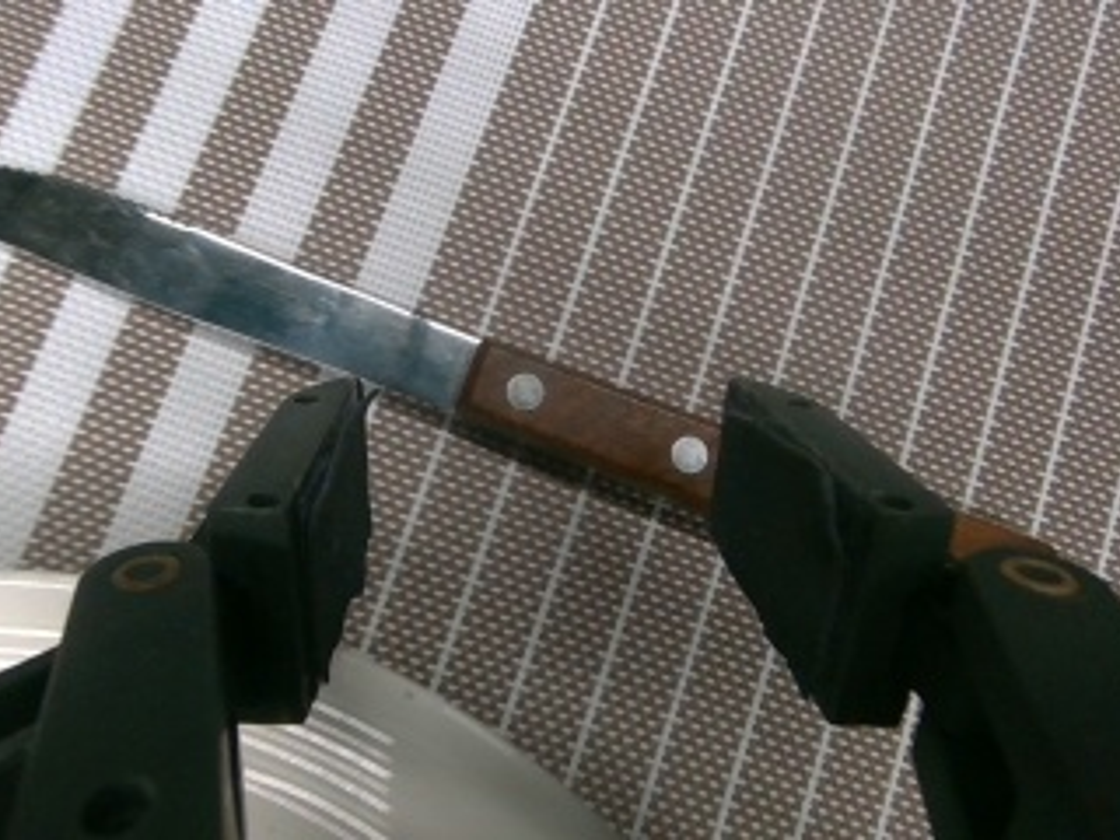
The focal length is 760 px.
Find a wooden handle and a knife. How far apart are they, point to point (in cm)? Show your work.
Wooden handle: pixel (558, 411), depth ≈ 12.0 cm
Knife: pixel (169, 267), depth ≈ 12.6 cm
Offset across the image ≈ 6.8 cm
Depth offset = 12.6 − 12.0 = 0.6 cm
Distance = √(offset across the image² + depth offset²) = √(6.8² + 0.6²) = 6.8 cm
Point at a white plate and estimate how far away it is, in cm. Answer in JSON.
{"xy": [393, 768], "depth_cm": 8.8}
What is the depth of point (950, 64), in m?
0.140
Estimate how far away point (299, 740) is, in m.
0.089
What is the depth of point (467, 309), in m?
0.129
